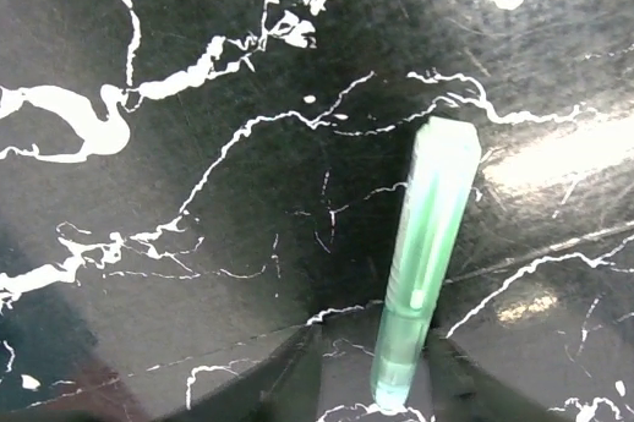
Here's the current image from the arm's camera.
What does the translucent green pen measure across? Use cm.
1.4 centimetres.
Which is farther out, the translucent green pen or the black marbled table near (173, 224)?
The black marbled table.
